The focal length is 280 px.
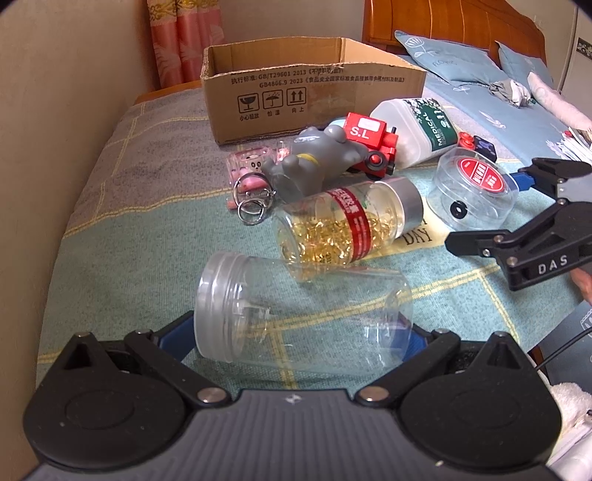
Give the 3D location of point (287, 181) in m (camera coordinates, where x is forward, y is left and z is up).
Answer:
(0.176, 0.004, 0.044)

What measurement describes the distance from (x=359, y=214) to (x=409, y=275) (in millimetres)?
59

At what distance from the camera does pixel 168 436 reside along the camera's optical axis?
4.4 centimetres

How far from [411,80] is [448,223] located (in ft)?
0.594

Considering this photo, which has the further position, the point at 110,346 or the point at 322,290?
the point at 322,290

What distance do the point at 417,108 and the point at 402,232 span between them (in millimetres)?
140

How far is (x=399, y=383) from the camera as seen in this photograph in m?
0.063

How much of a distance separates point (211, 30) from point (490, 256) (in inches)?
42.27

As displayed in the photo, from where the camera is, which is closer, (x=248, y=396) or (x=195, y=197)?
(x=248, y=396)

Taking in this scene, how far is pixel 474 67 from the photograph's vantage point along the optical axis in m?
0.896

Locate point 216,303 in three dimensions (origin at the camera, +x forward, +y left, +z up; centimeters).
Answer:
(10.9, 3.2, -2.2)

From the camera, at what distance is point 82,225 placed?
0.204 metres

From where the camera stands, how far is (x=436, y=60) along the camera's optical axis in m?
0.876

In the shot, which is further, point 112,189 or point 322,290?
point 112,189

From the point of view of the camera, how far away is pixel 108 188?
0.751 feet

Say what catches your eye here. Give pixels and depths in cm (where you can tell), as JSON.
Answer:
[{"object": "open cardboard box", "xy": [315, 85], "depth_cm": 23.9}, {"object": "empty clear plastic jar", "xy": [300, 315]}, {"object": "red toy train", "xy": [370, 144], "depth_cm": 21.2}, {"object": "grey toy", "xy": [315, 159], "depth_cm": 18.3}, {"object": "pink keyring charm", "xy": [252, 181]}]

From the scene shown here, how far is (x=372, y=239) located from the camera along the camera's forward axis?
15.3 cm

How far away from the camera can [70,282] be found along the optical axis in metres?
0.167
